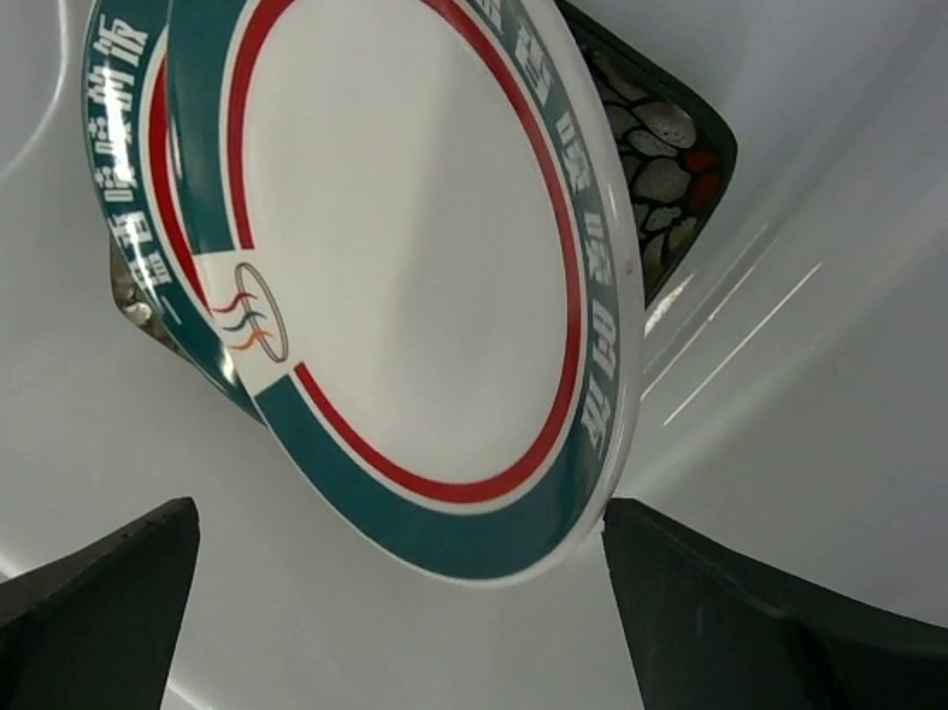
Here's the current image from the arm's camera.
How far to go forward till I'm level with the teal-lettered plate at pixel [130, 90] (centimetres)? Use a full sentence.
The forward distance from the fingertips along the gripper's axis to the teal-lettered plate at pixel [130, 90] is 14.1 centimetres.
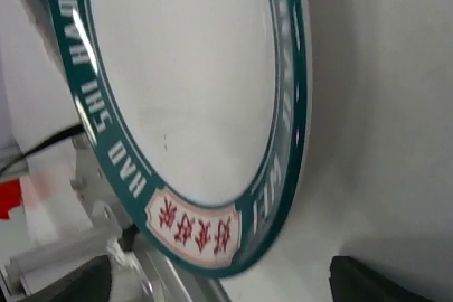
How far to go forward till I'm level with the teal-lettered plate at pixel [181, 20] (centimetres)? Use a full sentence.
The forward distance from the fingertips along the gripper's axis to the teal-lettered plate at pixel [181, 20] is 8.0 centimetres.
